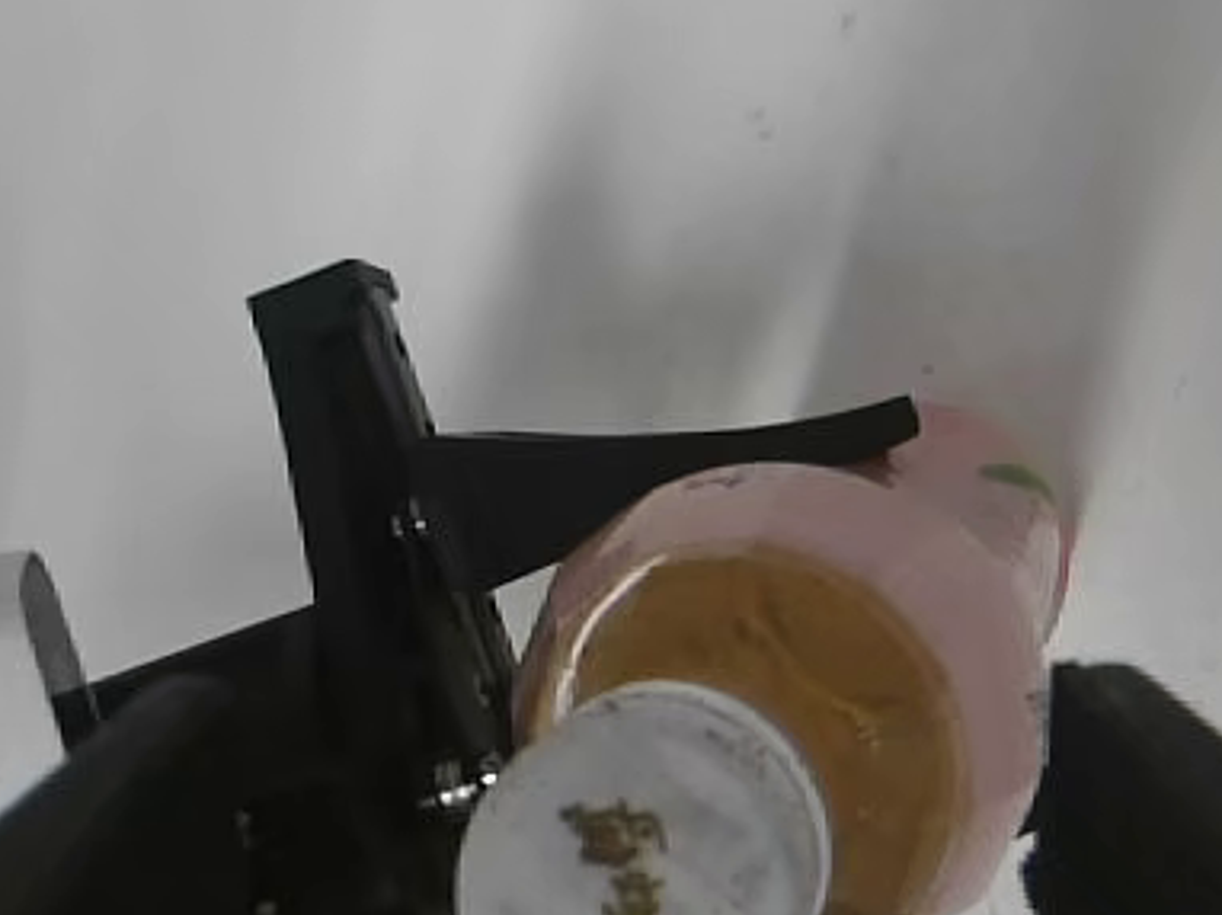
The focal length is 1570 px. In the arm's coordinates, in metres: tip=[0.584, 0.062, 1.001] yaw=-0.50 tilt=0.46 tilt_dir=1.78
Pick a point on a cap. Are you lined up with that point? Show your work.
Cap: pixel (638, 878)
Spot straight below the gripper: (675, 757)
Offset right in the image ≈ -0.002 m
Offset up in the image ≈ -0.010 m
Image right, in the arm's axes = (cos(yaw), sin(yaw)) = (cos(-0.50), sin(-0.50)) = (0.878, -0.479)
Image up, in the arm's axes = (-sin(yaw), cos(yaw)) = (0.479, 0.878)
Move = offset right × image right + offset up × image up = -0.002 × (0.878, -0.479) + (-0.010) × (0.479, 0.878) = (-0.007, -0.008) m
New position = tip + move = (0.584, 0.062) + (-0.007, -0.008) = (0.577, 0.054) m
Length of the move = √((-0.007)² + (-0.008)²) = 0.011 m
Lined up (within 0.02 m)? 0.011 < 0.02, so yes
